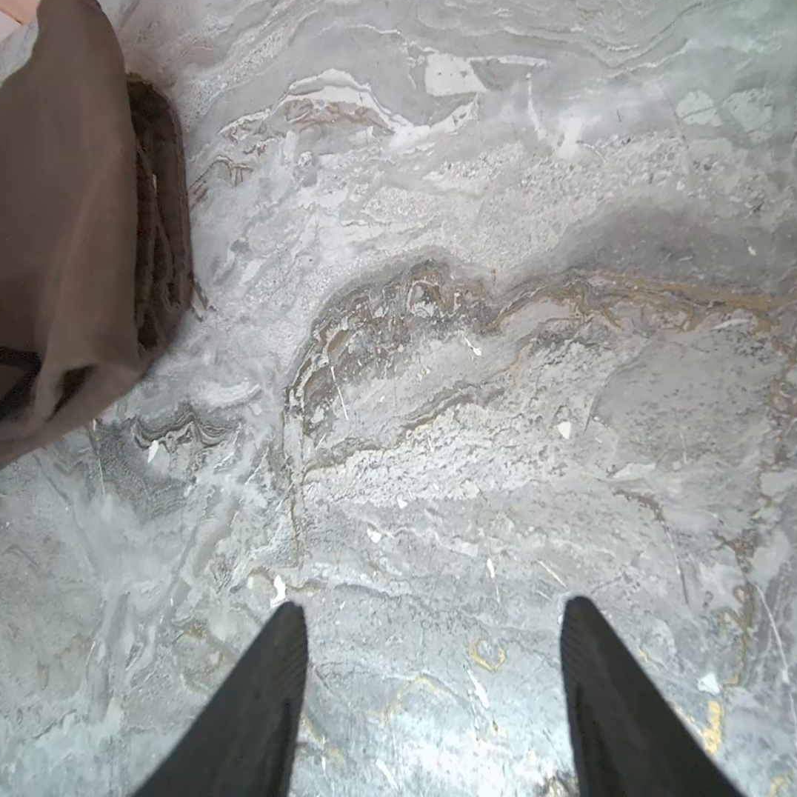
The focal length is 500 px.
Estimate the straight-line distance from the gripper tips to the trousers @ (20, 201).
0.406 metres

